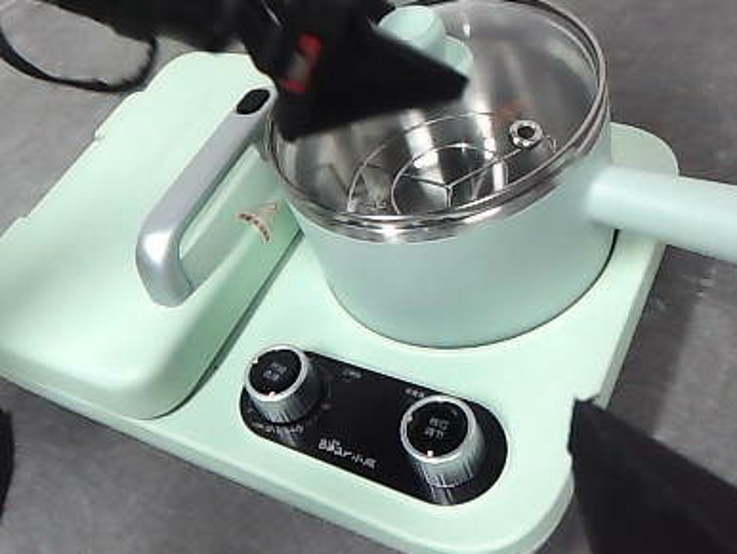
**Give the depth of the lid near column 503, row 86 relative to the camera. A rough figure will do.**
Approximately 41 cm.

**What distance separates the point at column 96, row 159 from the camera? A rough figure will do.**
Its depth is about 54 cm.

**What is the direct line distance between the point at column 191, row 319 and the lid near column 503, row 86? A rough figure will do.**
I get 19 cm.

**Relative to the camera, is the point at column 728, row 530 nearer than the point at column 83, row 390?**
yes

